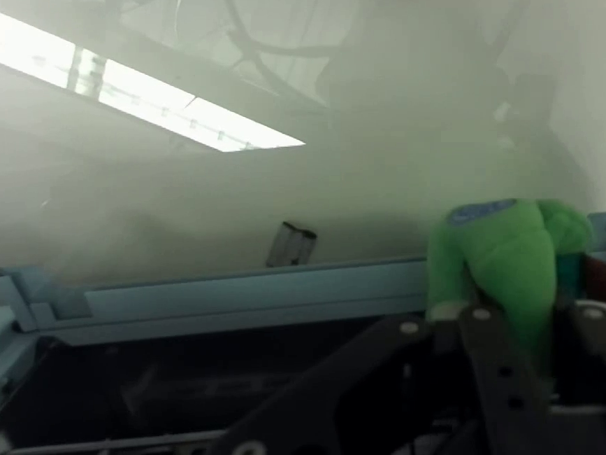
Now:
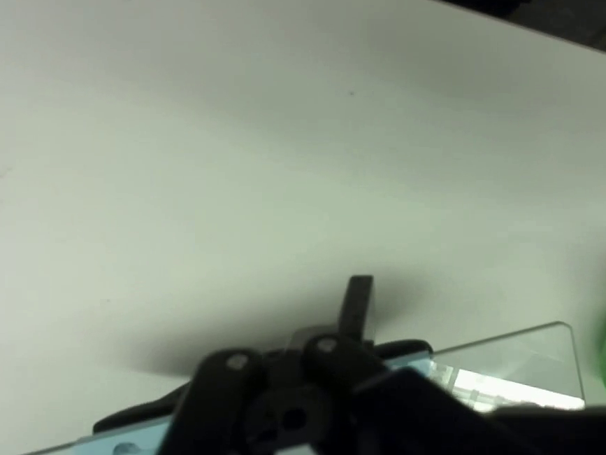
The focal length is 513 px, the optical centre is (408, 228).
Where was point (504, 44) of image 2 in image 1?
out of view
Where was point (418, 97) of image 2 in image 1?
out of view
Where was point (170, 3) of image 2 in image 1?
out of view
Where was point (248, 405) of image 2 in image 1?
on the gripper
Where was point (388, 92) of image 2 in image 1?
out of view
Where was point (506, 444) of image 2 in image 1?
on the gripper
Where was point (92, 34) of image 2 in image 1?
out of view
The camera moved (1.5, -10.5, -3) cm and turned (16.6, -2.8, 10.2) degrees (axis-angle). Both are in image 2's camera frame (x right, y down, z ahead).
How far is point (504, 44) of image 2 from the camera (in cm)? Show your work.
Match in image 1: out of view, so can't triangulate
Depth ≈ 21.4 cm
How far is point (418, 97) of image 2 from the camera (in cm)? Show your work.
Match in image 1: out of view, so can't triangulate
Depth ≈ 21.7 cm
